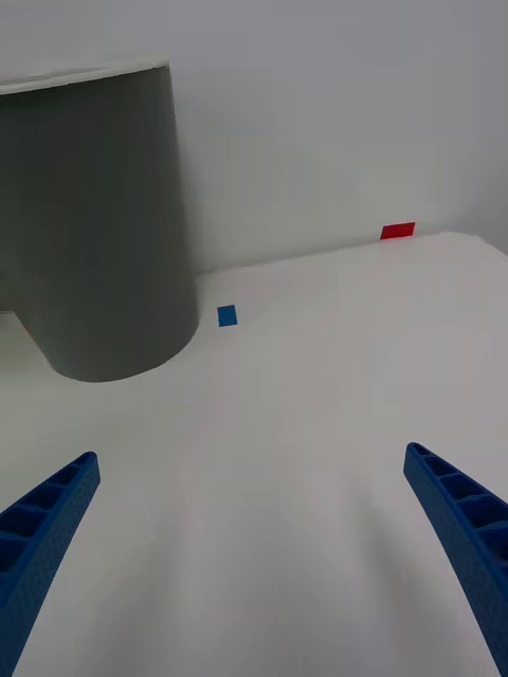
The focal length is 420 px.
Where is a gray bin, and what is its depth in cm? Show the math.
Pixel: (94, 243)
Edge pixels: (74, 83), (109, 379)
Size in pixels = sqrt((109 - 74)**2 + (379 - 83)**2) = 298 px
Physical size ~ 23.1 cm
Depth = focal length * physical size / size in pixels = 420 * 23.1 / 298 = 32.6 cm
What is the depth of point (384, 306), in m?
0.431
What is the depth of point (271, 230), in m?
0.512
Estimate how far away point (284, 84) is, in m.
0.415
